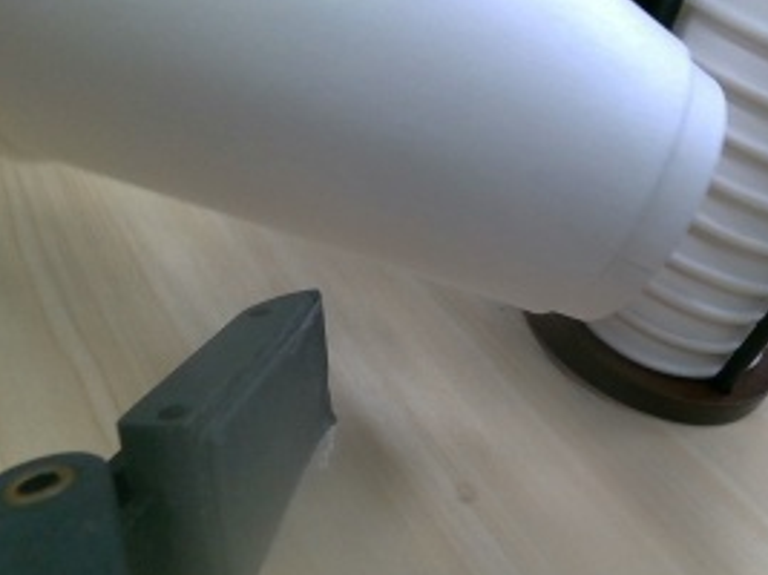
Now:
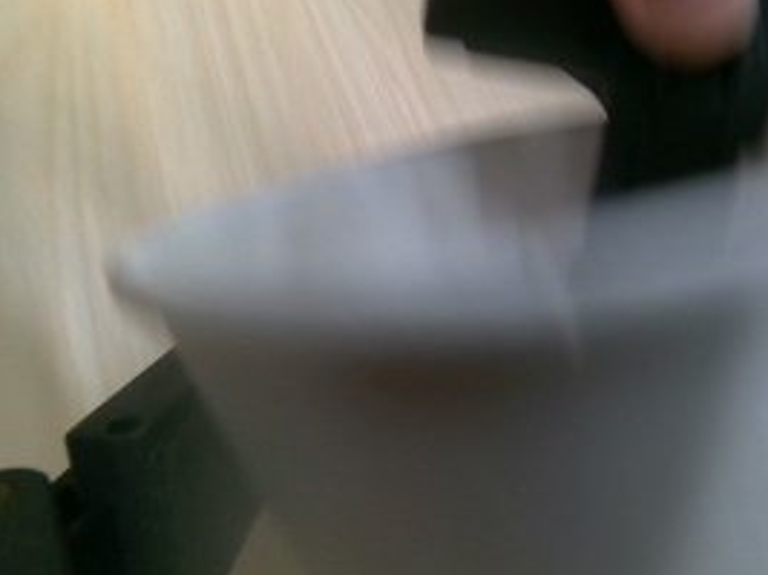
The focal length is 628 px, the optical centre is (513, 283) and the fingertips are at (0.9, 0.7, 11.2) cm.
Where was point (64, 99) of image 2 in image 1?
[20, 200]
